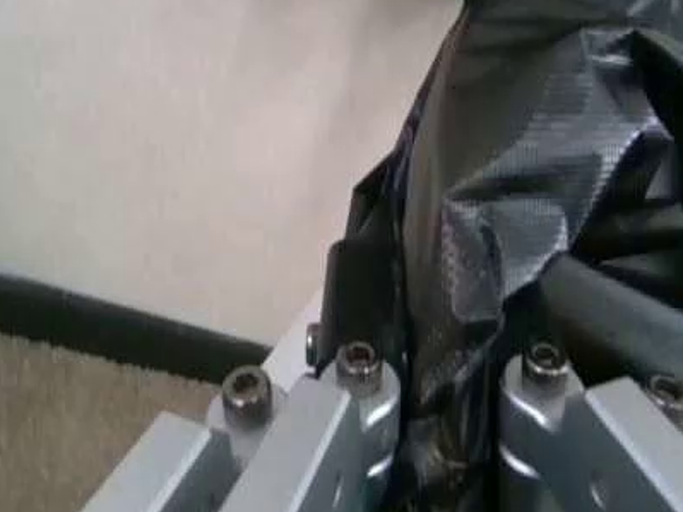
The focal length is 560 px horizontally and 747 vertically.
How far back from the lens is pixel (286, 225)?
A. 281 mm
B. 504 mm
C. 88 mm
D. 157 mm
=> B.
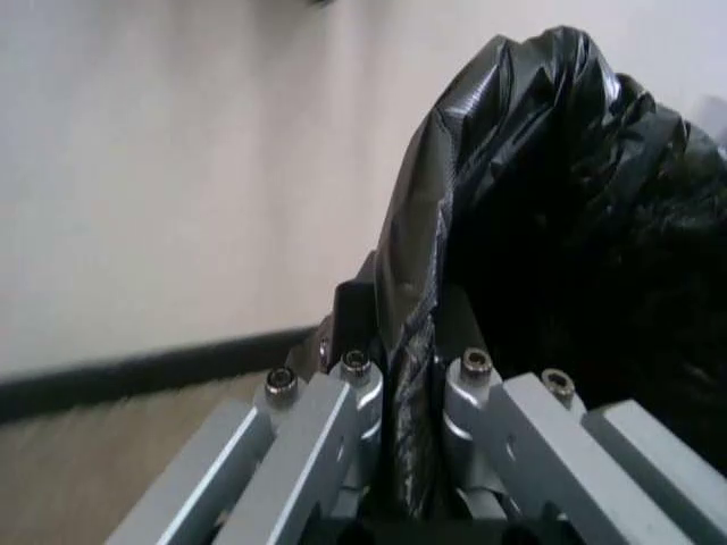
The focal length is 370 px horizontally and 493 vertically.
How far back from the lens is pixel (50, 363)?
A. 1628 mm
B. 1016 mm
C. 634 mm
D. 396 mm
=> D.
